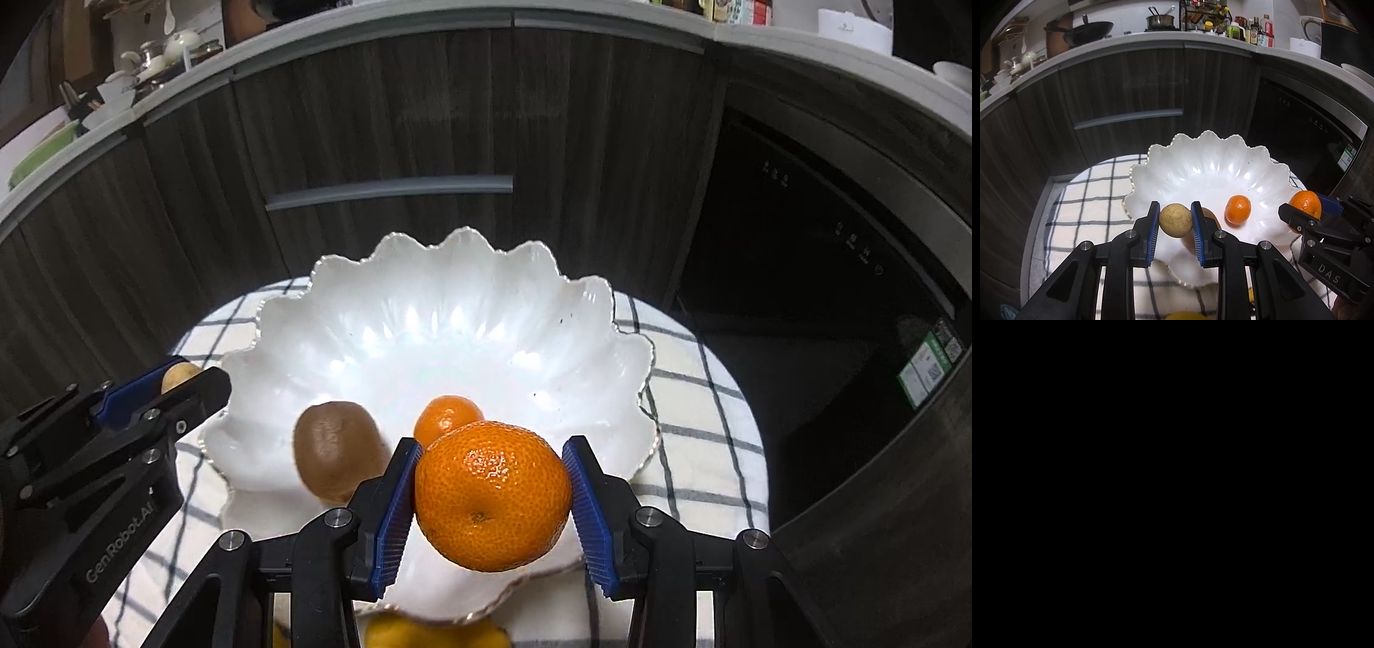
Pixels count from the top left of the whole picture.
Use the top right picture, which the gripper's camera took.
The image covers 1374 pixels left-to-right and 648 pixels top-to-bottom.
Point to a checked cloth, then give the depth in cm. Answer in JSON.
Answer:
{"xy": [1088, 209], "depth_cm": 24.9}

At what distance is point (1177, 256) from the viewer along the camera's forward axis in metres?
0.180

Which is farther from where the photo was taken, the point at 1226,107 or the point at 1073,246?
the point at 1226,107

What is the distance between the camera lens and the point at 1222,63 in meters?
0.569

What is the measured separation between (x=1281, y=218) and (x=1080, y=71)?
2.674 feet

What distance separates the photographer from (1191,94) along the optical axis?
2.199 ft

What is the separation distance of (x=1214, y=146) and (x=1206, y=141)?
20 millimetres

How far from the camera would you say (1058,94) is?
0.517 meters

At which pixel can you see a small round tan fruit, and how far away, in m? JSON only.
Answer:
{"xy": [1175, 220], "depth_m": 0.101}

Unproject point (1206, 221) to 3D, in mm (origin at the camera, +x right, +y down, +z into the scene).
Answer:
(19, 33, 88)

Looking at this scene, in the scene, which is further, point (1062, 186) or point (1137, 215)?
point (1062, 186)

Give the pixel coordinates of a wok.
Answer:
(1090, 30)

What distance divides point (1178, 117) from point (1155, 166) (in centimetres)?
54.3

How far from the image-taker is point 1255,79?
0.626m

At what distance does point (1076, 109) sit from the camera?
60.4 cm

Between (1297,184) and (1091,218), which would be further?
(1297,184)

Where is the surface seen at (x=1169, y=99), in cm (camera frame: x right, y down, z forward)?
(-2.8, -32.6, 67.7)

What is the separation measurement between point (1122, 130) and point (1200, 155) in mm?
563

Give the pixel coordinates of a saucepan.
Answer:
[1159,21]

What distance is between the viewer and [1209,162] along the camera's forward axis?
313 millimetres

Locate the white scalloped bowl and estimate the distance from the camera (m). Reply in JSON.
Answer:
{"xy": [1208, 152], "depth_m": 0.313}

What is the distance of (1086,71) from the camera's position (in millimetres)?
490
